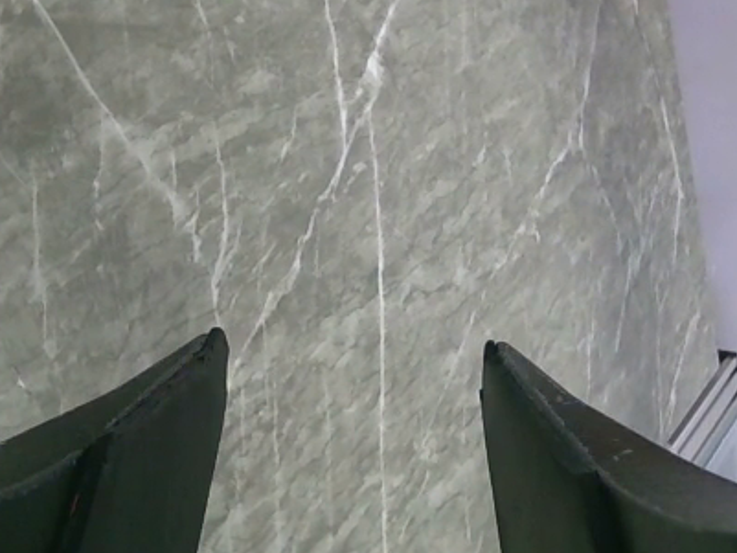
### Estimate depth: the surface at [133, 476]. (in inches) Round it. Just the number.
4

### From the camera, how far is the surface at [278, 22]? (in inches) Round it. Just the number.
14

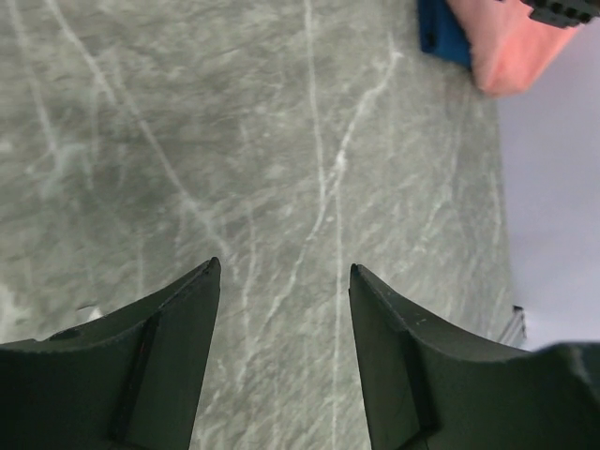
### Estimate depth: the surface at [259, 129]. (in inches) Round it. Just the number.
11

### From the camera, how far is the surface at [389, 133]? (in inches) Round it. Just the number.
15

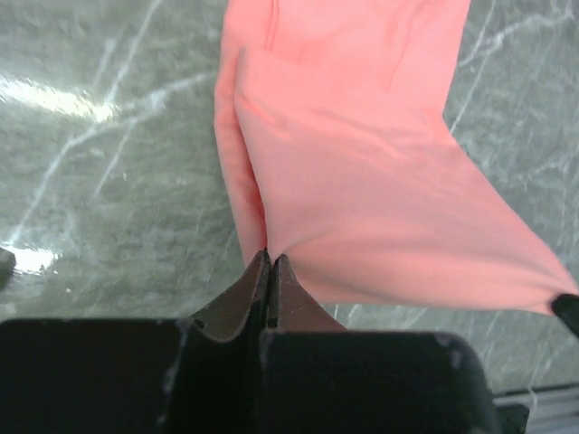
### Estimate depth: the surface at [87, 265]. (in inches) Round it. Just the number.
10

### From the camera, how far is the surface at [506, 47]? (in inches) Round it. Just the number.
16

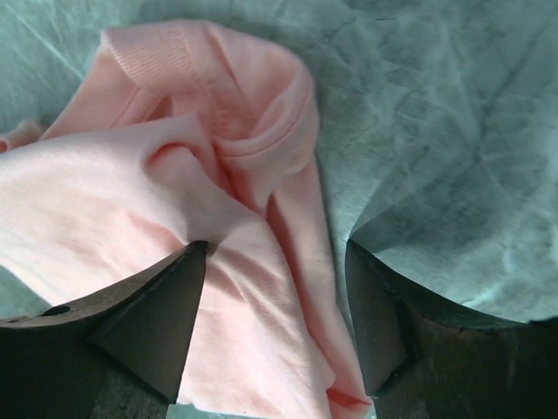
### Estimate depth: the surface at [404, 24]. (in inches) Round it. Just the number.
4

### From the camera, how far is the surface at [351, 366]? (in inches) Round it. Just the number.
7

